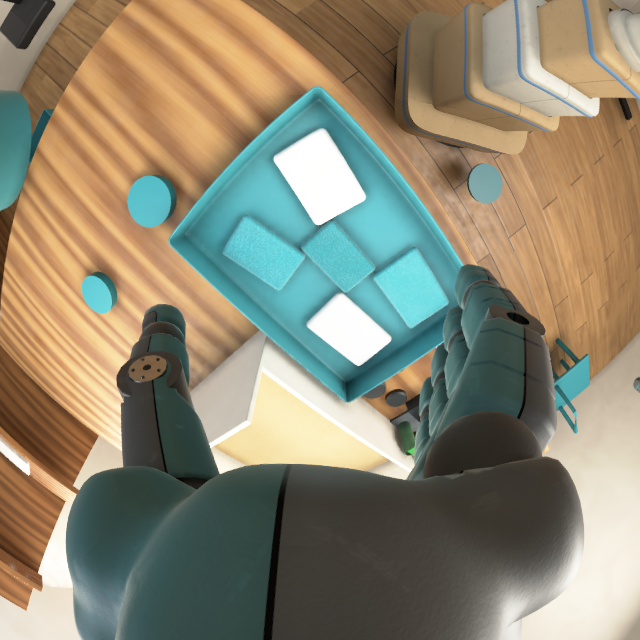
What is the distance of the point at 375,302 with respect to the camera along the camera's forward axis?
1.640 feet

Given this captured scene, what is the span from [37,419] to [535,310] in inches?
104.53

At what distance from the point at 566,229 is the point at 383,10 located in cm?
138.7

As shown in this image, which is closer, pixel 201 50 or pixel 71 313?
pixel 201 50

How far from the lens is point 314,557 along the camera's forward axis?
0.81 inches

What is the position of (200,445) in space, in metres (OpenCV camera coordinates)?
(-0.041, 0.043, 0.086)

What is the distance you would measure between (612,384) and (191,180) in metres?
3.06

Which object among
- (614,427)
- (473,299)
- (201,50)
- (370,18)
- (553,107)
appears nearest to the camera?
(473,299)

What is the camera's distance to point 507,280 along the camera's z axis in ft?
4.15

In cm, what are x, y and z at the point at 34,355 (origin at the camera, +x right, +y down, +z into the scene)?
(-92.6, 11.5, 59.8)

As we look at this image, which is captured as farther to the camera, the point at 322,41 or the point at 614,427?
the point at 614,427

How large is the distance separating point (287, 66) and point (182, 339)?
0.42 meters

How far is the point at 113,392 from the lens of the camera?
657 mm

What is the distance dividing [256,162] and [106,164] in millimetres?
293

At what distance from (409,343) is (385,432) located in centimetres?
23.9

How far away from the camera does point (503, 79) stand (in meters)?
0.39

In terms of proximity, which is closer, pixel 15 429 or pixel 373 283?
pixel 373 283

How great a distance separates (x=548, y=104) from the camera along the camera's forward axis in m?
0.40

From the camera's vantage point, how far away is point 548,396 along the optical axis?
0.05 metres

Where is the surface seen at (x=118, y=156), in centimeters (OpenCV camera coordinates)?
(-35.5, -28.8, 36.1)

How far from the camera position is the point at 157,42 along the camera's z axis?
25.8cm

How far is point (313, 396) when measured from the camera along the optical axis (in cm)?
48.9

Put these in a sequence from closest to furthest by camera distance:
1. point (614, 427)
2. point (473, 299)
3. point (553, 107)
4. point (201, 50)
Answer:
point (473, 299) → point (201, 50) → point (553, 107) → point (614, 427)
